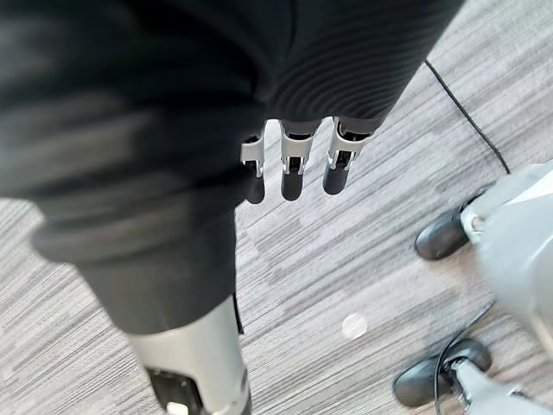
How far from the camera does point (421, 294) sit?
50.9cm

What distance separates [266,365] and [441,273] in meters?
0.411

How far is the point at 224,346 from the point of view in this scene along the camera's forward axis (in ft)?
0.235

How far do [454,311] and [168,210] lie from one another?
595mm

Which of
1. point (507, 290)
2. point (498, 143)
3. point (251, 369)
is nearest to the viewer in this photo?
point (507, 290)

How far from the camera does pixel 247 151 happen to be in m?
0.147

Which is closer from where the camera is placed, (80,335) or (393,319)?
(393,319)

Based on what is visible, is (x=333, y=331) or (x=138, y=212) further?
(x=333, y=331)

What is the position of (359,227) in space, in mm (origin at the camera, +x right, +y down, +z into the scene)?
(187, 20, 545)

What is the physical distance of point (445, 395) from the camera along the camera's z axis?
0.491 metres

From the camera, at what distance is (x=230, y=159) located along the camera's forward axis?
6.2 cm

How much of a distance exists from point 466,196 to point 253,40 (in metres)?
0.574

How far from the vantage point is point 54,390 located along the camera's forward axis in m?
0.744

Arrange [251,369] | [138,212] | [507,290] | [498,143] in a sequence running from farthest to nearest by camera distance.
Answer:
[251,369] > [498,143] > [507,290] > [138,212]

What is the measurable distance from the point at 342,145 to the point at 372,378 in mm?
553

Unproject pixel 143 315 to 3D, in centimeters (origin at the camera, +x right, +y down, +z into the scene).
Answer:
(-3.0, 2.3, 6.2)

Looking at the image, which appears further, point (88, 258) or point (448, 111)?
point (448, 111)

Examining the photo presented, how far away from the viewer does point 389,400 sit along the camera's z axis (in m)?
0.516

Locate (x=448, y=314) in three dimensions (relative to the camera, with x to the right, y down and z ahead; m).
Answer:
(0.334, 0.180, 0.493)

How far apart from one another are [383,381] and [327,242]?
0.960 ft

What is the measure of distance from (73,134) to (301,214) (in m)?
0.544

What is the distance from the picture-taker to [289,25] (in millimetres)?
57

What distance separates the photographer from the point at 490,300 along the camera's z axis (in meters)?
0.475
